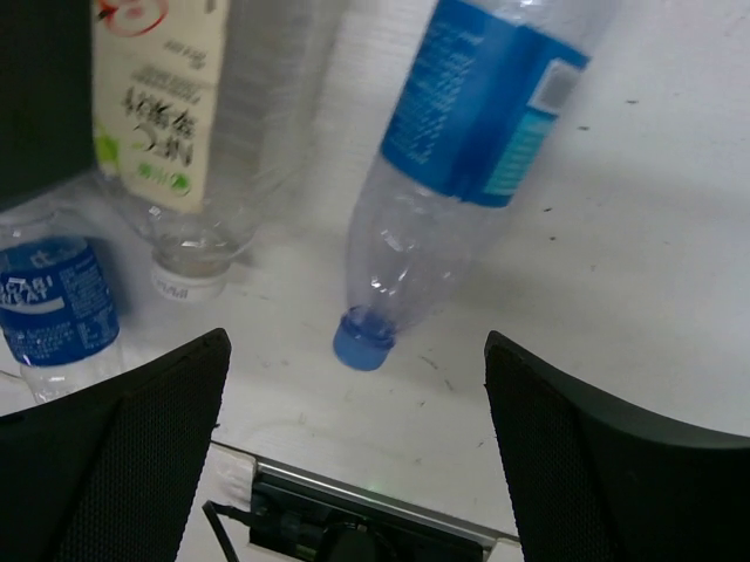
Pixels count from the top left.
Is the labelled bottle @ [498, 67] beyond where the jaws end up after a 3 cm advance along their pointing direction?

Yes.

is the gripper right of the labelled bottle @ [498, 67]

No.

